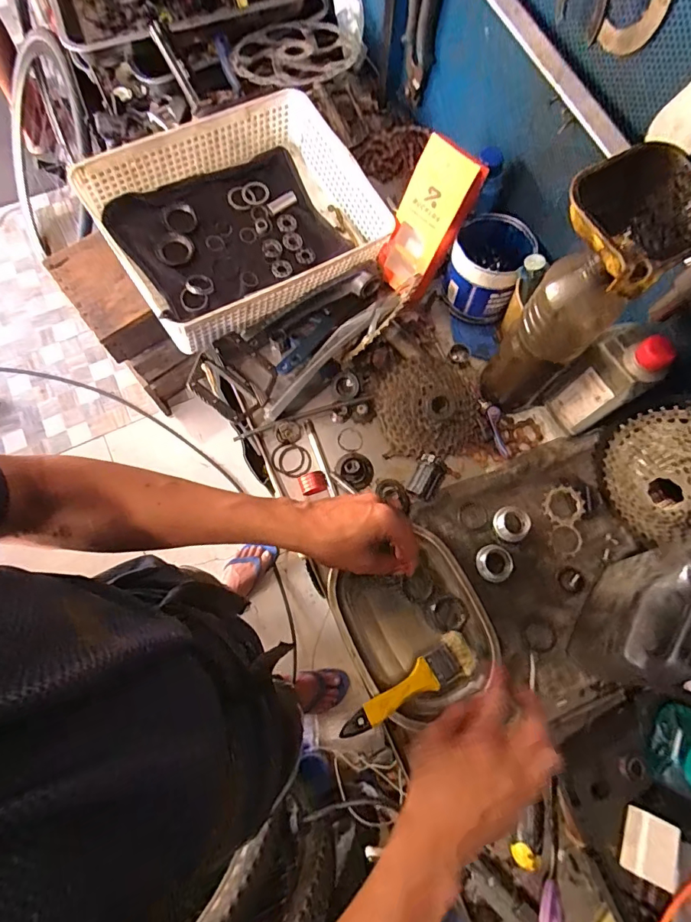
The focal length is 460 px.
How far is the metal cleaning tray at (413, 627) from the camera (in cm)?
53.0
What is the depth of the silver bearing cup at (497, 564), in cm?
55.4
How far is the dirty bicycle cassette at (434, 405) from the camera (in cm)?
59.2
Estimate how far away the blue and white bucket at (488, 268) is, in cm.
60.9
